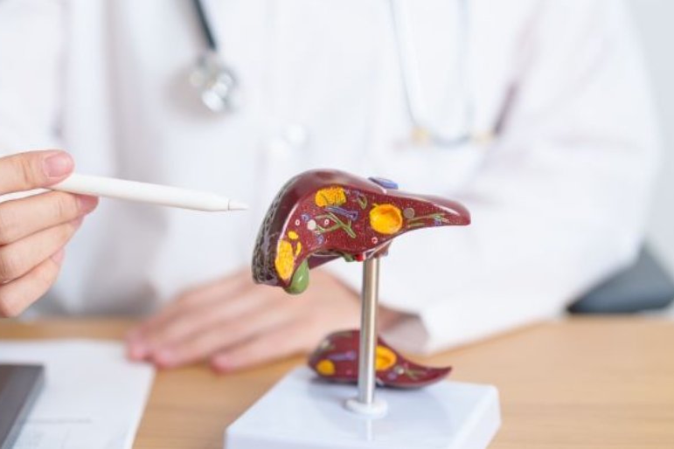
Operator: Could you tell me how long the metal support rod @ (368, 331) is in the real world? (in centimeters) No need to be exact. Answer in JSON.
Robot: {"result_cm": 7}
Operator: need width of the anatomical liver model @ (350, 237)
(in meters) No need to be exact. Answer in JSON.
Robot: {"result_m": 0.11}
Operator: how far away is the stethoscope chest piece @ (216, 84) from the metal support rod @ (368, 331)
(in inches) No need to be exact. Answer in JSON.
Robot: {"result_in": 12}
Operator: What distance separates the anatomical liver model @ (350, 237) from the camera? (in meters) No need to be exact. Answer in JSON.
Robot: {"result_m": 0.74}
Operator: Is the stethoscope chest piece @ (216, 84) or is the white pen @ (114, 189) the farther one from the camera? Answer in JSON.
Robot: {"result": "stethoscope chest piece"}
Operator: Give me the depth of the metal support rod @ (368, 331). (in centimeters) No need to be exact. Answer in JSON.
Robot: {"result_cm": 77}
